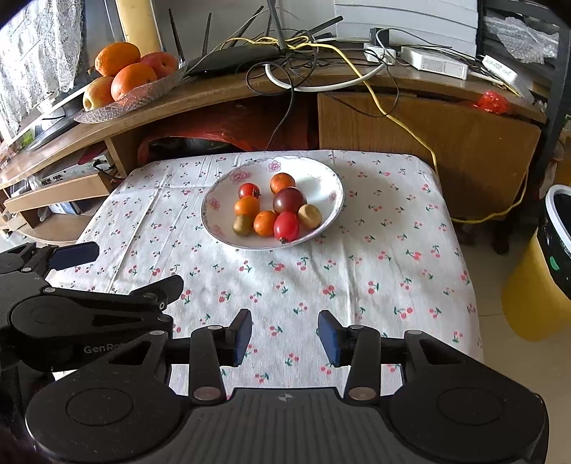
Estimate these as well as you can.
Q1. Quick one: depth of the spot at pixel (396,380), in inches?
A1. about 7.8 in

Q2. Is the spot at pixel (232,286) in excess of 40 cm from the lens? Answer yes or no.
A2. no

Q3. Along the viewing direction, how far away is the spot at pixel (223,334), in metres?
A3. about 0.098 m

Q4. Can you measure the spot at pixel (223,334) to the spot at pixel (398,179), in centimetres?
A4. about 35.3 cm

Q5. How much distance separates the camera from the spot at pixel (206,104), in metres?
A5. about 0.360 m

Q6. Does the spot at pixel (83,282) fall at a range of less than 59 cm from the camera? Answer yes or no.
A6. yes

